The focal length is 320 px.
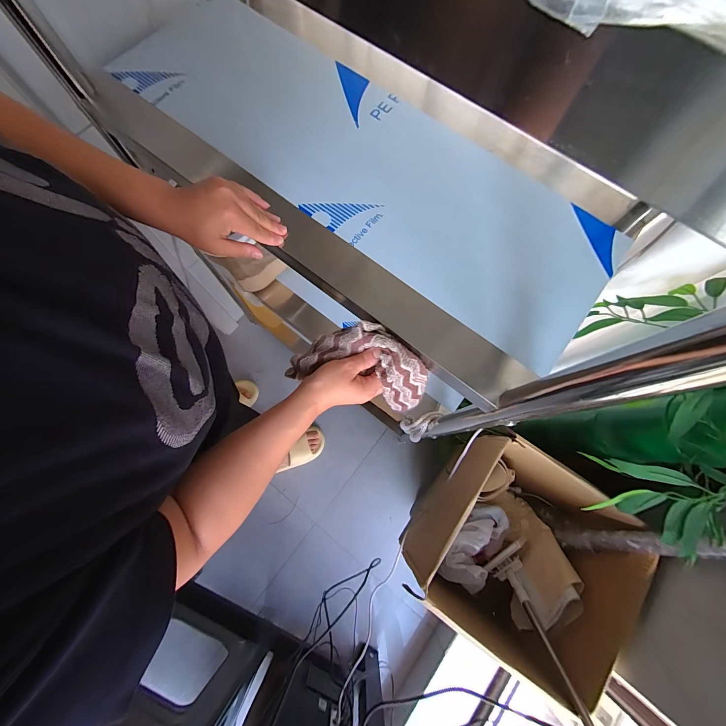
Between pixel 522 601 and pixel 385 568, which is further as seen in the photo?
pixel 385 568

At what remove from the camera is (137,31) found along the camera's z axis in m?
0.493

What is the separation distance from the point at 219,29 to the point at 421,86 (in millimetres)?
341

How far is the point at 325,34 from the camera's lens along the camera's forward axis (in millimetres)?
523

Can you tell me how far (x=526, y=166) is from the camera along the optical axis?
18.16 inches

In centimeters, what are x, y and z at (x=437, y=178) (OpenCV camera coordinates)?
(10.7, -26.7, 45.7)

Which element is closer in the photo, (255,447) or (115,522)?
(115,522)

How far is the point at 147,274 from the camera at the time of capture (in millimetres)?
237

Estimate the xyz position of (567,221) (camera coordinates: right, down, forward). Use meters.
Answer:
(0.278, -0.193, 0.430)

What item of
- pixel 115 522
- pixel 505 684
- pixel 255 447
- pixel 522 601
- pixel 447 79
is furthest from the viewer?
pixel 505 684

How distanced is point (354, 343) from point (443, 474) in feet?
2.178

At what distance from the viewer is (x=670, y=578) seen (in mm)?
584

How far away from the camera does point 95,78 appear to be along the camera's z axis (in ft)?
1.537

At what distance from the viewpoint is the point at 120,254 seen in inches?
8.77

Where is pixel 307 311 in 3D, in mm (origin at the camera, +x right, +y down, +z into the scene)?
(-162, -151, 924)

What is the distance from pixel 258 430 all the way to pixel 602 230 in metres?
0.515

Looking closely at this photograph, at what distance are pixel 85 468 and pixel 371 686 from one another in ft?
3.536

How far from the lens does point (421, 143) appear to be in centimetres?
46.6

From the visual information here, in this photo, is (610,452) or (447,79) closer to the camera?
(447,79)

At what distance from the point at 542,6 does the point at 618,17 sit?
21 mm

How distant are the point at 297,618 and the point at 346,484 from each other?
42.7 cm

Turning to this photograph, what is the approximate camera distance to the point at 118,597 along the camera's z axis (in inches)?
7.38

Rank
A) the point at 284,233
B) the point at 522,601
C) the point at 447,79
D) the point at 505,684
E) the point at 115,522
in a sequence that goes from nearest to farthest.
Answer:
the point at 447,79 < the point at 115,522 < the point at 284,233 < the point at 522,601 < the point at 505,684
